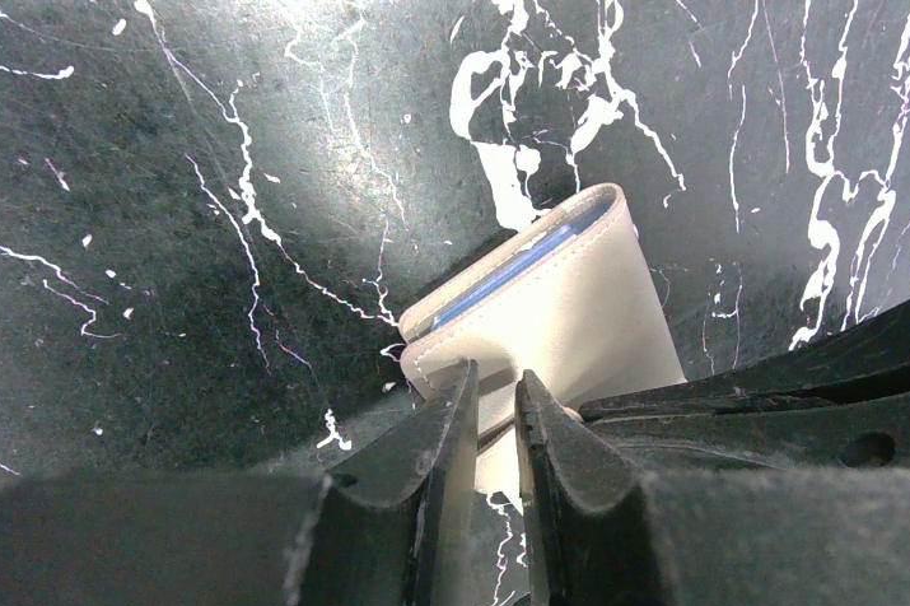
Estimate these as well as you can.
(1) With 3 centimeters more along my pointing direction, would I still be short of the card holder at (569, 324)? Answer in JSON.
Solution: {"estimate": false}
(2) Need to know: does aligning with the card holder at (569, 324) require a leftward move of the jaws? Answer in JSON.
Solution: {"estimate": false}
